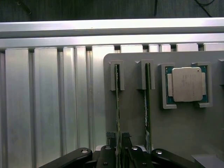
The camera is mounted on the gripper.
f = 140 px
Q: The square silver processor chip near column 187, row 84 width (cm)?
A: about 3.8 centimetres
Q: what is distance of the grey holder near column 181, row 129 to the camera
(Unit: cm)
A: about 18.4 centimetres
